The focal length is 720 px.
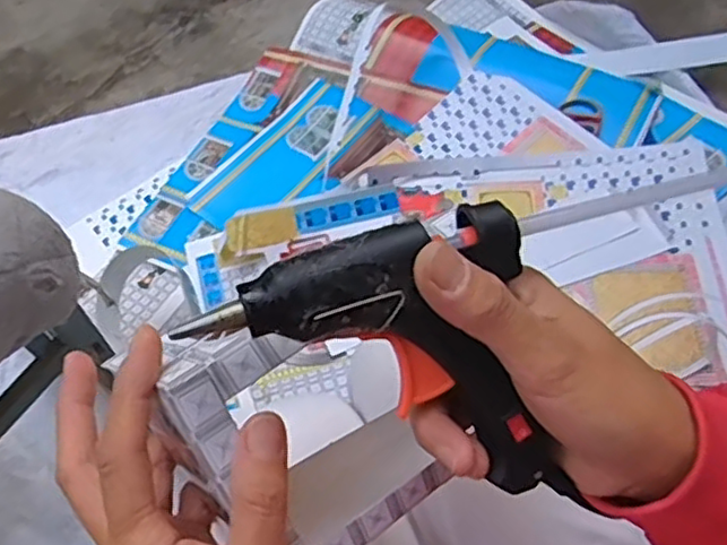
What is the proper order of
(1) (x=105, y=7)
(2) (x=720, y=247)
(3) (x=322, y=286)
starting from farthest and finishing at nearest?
(1) (x=105, y=7), (2) (x=720, y=247), (3) (x=322, y=286)

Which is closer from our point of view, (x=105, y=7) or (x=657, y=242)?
(x=657, y=242)

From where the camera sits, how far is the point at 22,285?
0.661 metres

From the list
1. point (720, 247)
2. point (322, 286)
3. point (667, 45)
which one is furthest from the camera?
point (667, 45)

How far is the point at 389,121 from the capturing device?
1219 millimetres

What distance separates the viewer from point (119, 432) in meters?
0.254

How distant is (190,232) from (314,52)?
0.410 metres

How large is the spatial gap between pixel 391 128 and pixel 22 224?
69.1 cm

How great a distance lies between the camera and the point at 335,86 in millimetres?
1271

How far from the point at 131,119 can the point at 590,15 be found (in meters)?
0.826

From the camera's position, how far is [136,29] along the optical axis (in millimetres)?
1488

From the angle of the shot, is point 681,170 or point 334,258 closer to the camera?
point 334,258

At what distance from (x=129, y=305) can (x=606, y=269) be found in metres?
0.699

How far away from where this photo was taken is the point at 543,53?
49.70 inches

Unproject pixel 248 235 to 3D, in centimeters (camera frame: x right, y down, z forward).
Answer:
(-17.0, -5.4, 106.2)

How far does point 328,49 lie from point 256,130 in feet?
0.674

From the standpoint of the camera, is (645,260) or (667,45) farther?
(667,45)

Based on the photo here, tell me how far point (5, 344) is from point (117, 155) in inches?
25.09

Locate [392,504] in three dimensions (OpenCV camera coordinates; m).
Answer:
(0.012, 0.096, 0.297)

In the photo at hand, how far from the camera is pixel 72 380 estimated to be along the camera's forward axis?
30.6 centimetres

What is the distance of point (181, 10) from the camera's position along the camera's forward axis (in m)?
1.499

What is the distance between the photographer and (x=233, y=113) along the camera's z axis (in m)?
1.253

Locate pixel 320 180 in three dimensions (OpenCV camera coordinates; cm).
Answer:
(-7.0, -15.0, 117.2)
